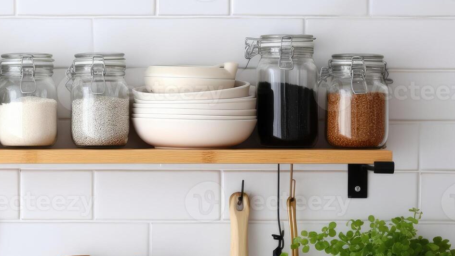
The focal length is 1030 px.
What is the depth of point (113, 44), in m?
1.64
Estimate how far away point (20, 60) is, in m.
1.55
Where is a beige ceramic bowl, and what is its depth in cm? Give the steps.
Position in the image: (197, 96)
Edges: (134, 96), (250, 90)
Span in pixels = √((250 − 134)² + (96 − 90)²) = 116 px
Real span ≈ 17.3 cm
Depth = focal length × real span / span in pixels = 1030 × 17.3 / 116 = 153.6 cm
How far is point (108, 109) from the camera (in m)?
1.53
